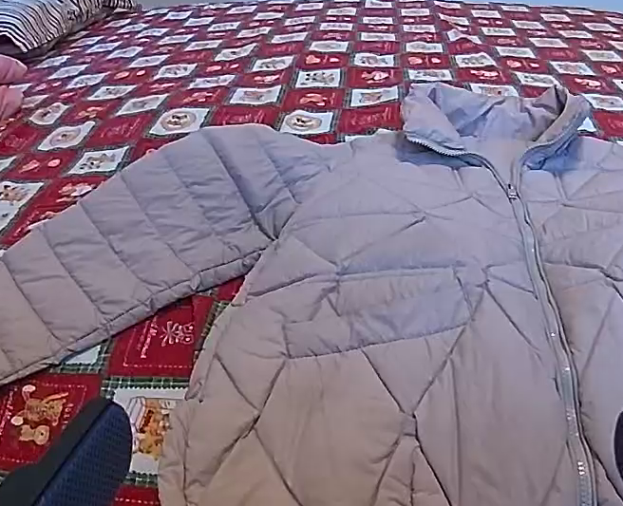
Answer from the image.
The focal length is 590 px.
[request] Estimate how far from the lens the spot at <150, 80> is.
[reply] 104 cm
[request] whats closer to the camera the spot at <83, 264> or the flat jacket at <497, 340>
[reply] The flat jacket at <497, 340>
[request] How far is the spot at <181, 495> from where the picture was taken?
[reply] 31 cm
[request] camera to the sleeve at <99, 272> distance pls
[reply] 50 cm
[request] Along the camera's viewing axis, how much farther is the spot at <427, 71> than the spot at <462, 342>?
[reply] 60 cm
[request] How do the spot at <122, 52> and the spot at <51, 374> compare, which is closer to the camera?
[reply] The spot at <51, 374>
